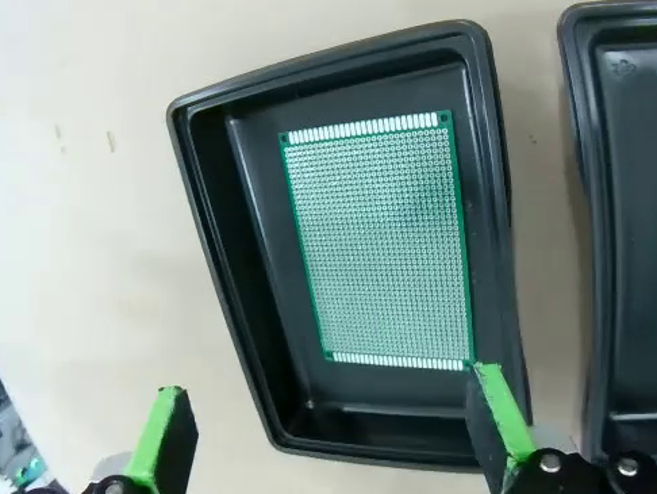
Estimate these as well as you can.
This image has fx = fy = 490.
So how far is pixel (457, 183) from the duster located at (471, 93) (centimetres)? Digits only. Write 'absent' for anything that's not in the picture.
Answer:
absent
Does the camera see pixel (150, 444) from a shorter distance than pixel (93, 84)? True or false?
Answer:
true
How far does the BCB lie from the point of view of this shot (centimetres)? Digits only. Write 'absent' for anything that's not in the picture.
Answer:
21.5
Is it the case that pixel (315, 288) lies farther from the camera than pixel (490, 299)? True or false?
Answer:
true
